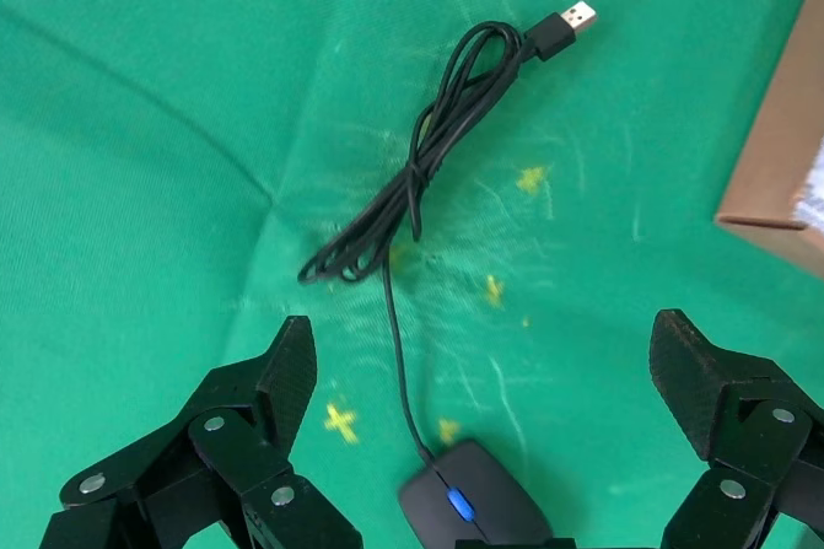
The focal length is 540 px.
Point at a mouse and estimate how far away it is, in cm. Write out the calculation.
Pixel: (464, 500)
Endpoints: (422, 545), (517, 481)
Span in the image = √((517 − 422)² + (545 − 481)²) = 115 px
True span ≈ 6.2 cm
Distance = focal length × true span ÷ span in the image = 540 × 6.2 ÷ 115 = 29.1 cm
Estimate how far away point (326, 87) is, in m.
0.228
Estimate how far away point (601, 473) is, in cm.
33.3
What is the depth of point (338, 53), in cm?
22.6
